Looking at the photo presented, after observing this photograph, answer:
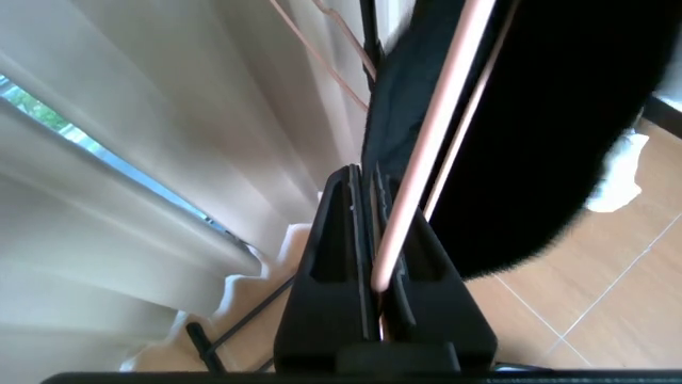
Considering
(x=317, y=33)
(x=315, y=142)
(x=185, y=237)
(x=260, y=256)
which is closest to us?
(x=317, y=33)

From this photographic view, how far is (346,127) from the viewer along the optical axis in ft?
3.559

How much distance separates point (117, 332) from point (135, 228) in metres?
0.389

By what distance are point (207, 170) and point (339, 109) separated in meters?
0.401

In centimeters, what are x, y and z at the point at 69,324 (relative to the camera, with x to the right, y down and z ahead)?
(-63.2, 31.3, 81.0)

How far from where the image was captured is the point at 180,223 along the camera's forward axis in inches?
30.19

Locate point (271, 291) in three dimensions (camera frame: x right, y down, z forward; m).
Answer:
(-0.235, 0.353, 1.232)

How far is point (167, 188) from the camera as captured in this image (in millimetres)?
666

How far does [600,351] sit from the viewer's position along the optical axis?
0.995 meters

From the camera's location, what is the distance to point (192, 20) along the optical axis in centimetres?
54.8

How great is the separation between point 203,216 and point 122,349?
0.620 metres

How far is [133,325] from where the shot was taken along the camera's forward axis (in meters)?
1.002

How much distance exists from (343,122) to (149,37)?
0.607 meters

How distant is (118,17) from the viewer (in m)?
0.472

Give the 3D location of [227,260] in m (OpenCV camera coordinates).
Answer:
(-0.330, 0.205, 1.040)

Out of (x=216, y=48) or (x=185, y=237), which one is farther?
(x=185, y=237)

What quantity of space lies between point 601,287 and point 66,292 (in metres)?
1.445

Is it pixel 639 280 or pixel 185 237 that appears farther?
pixel 639 280

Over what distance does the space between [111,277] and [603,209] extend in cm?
125.8

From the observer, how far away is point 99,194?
0.618 m

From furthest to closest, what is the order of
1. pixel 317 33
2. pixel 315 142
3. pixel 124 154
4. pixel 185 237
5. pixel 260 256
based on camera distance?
pixel 260 256 > pixel 315 142 > pixel 185 237 > pixel 317 33 > pixel 124 154

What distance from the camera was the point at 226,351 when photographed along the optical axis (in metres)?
1.167
